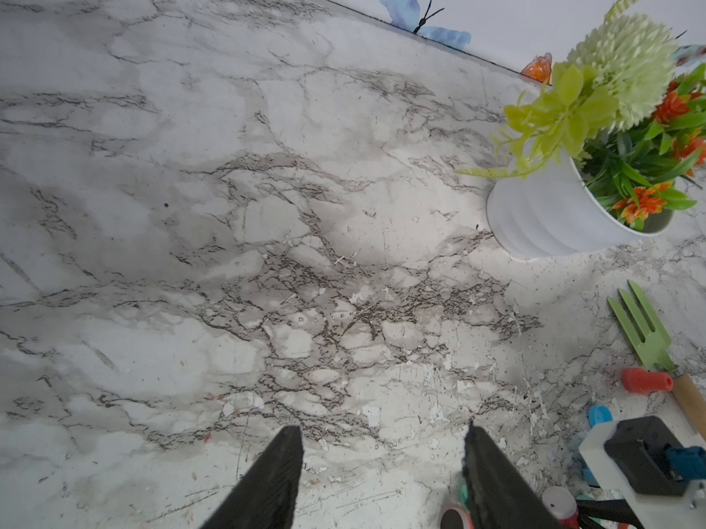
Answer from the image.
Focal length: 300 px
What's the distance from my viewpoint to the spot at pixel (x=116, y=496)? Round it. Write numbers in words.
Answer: nineteen centimetres
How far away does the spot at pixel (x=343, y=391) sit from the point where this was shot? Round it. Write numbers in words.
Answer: twenty-three centimetres
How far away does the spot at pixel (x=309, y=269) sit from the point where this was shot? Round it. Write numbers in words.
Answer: twenty-five centimetres
